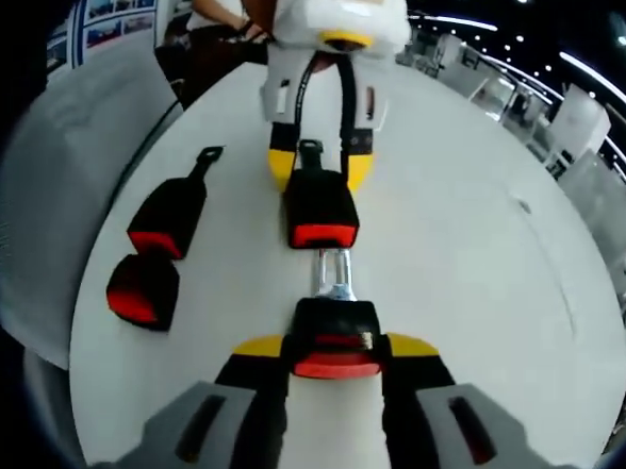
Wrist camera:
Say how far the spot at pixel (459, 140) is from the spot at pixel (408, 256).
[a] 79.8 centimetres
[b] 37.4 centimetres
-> b
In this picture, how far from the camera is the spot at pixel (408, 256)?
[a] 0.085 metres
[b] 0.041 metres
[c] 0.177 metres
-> c
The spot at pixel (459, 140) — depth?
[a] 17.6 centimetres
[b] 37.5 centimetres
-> b
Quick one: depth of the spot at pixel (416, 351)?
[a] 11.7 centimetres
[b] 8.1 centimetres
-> b
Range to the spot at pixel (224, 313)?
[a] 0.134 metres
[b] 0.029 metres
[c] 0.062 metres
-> a
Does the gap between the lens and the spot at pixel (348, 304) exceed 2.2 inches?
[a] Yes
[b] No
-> a
